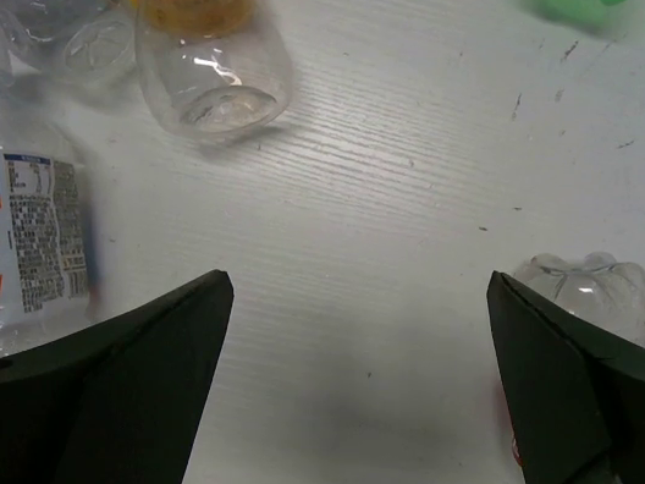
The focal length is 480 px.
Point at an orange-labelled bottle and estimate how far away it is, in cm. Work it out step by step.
Pixel: (202, 39)
Edge pixels: (136, 43), (272, 19)
Apparent span = sqrt((272 - 136)**2 + (43 - 19)**2) = 138 px
Real span ~ 7.0 cm
Distance = focal length * real span / apparent span = 480 * 7.0 / 138 = 24.3 cm
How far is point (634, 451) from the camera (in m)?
0.068
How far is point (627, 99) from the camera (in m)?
0.262
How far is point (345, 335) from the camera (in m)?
0.253
